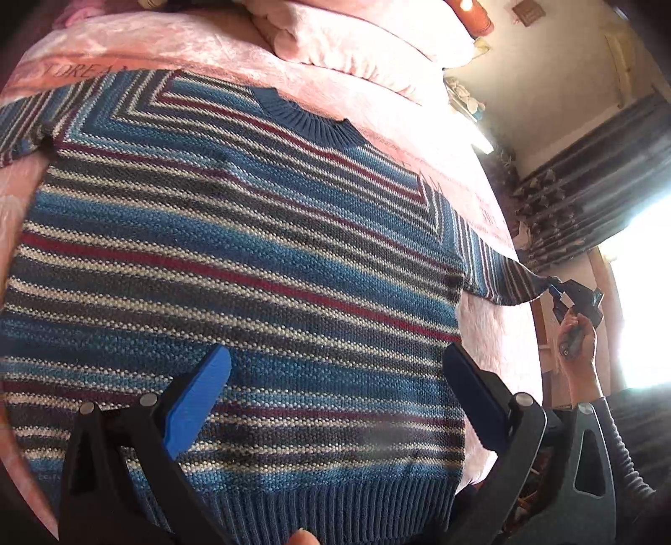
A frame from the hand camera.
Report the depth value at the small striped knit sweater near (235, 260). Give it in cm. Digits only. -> 20.6
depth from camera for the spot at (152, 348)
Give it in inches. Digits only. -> 5.7
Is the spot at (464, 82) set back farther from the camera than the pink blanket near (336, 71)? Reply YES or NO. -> YES.
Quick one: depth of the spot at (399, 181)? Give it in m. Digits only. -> 0.378
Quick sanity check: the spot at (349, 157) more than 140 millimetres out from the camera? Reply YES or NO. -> YES.
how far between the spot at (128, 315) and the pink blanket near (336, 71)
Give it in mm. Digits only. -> 621
